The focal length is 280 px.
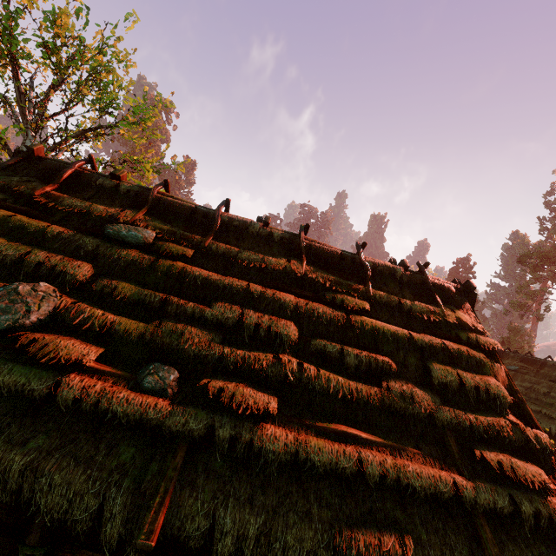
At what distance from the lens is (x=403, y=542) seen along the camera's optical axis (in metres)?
3.33

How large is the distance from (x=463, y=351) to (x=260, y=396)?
4625 millimetres

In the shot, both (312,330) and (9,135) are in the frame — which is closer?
(312,330)

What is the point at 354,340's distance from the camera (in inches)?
216

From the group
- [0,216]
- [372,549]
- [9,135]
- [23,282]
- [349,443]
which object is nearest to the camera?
[372,549]

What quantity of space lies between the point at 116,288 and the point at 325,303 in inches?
160

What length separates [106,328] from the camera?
4.18m

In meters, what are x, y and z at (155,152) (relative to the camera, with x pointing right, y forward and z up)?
(-27.80, 63.31, 28.59)

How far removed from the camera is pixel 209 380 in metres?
4.04

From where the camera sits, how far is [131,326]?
14.2ft

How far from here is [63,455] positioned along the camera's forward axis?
10.1 feet

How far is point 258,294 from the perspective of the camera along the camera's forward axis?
18.1 ft

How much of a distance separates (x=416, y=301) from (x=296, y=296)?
10.8 ft

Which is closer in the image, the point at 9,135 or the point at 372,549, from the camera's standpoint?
the point at 372,549

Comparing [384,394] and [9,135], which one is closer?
[384,394]

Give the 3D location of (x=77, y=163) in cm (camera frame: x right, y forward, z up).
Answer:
(-504, 700, 287)

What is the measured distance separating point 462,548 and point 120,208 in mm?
8273

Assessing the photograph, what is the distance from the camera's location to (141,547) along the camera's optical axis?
9.05 ft

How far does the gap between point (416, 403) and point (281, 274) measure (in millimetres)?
3591

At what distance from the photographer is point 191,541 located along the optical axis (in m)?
3.00

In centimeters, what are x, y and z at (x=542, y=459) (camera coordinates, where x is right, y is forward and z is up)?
(449, 472, -307)

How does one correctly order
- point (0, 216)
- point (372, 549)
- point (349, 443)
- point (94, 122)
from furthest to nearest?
1. point (94, 122)
2. point (0, 216)
3. point (349, 443)
4. point (372, 549)

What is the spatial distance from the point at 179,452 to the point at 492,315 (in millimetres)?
92435
